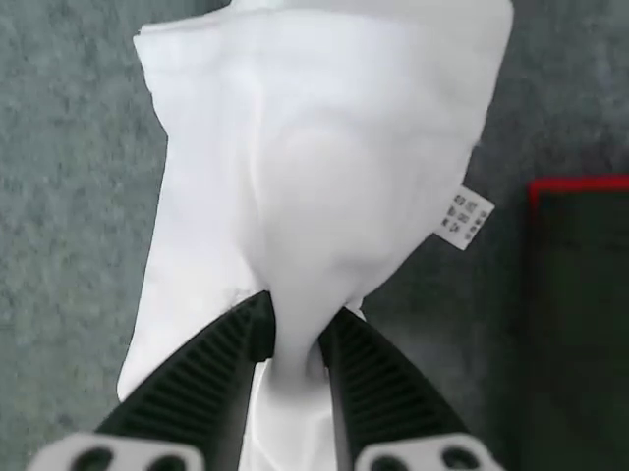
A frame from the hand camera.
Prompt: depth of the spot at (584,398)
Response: 16.5 cm

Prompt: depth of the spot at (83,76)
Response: 20.0 cm

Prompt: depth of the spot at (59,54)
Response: 20.0 cm

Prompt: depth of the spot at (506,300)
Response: 19.6 cm

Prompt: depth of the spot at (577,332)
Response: 16.7 cm

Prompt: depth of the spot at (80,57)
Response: 19.9 cm

